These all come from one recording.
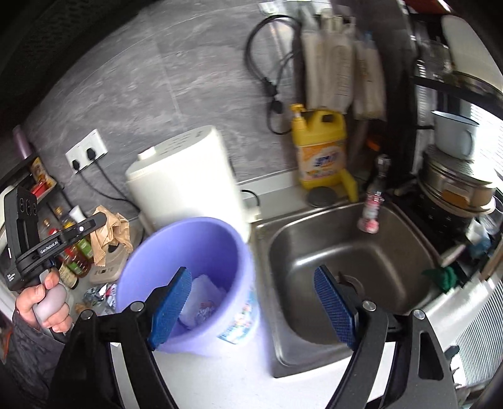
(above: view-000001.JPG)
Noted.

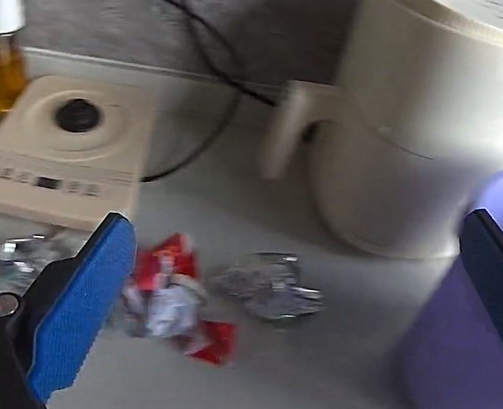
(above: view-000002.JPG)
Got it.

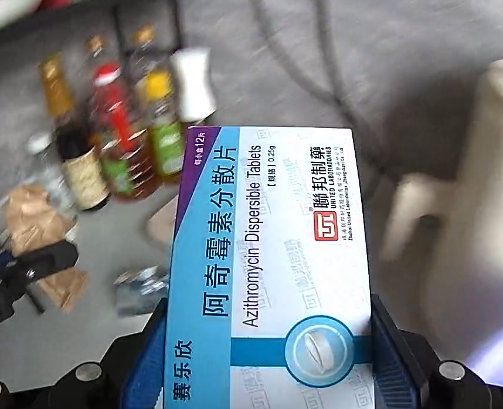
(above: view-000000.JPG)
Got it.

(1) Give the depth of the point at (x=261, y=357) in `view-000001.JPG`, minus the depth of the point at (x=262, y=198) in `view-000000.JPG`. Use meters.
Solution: 0.125 meters.
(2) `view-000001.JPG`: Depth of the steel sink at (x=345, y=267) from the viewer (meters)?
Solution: 0.491 meters.
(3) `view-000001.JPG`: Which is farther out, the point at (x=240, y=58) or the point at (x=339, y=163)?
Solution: The point at (x=339, y=163).
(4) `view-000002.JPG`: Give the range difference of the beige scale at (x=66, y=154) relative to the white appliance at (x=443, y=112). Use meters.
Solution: 0.103 meters.
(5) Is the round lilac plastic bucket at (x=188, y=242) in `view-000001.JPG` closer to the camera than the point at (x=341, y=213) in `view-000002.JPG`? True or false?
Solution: True.
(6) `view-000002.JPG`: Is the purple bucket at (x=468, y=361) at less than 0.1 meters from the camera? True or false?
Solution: False.
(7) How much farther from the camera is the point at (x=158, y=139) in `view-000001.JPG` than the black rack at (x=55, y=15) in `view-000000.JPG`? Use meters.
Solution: 0.123 meters.
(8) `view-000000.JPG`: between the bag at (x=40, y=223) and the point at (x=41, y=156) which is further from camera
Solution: The point at (x=41, y=156).
